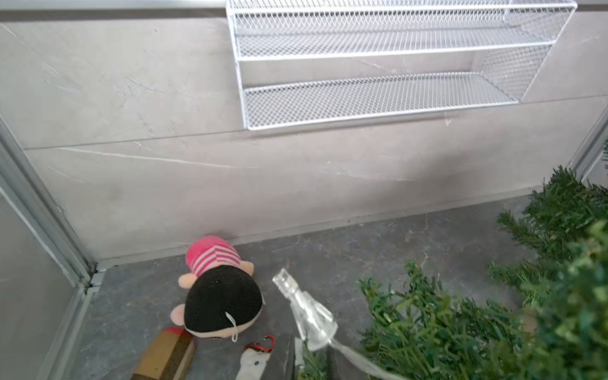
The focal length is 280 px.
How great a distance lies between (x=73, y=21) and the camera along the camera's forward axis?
365 millimetres

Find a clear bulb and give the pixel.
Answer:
(305,313)

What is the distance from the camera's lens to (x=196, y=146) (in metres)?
0.493

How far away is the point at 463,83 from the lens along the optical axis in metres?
0.471

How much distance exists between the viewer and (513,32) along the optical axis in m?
0.398

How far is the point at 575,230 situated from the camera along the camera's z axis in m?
0.336

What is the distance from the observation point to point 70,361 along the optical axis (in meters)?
0.426

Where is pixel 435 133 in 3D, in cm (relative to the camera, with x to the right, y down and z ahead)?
(27.4, -11.0, 58.2)

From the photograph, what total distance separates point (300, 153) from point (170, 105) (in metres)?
0.231

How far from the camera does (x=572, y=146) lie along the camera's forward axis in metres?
0.694

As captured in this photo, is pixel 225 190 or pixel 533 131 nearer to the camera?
pixel 225 190

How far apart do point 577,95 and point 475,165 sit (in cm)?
24.6

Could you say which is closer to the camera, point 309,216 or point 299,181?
point 299,181

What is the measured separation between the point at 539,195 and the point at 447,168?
0.962 ft

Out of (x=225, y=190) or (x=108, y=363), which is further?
(x=225, y=190)

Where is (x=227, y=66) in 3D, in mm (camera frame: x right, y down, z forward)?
(-115, -173, 429)

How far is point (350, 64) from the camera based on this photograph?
1.524 ft

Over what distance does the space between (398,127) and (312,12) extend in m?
0.267
